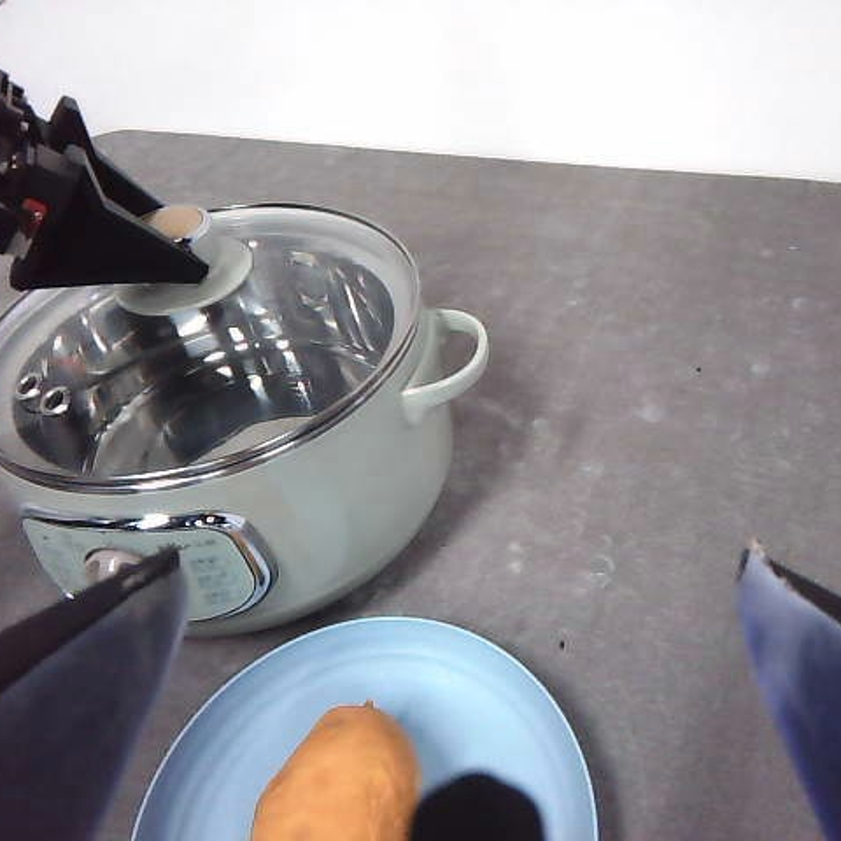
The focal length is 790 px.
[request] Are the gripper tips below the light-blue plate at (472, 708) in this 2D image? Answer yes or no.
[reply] no
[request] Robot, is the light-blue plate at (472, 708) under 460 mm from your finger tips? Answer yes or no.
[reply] yes
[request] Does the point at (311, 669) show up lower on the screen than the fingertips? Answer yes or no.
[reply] yes
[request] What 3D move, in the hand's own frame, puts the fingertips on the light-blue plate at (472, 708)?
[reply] right: 4 mm, down: 202 mm and forward: 196 mm
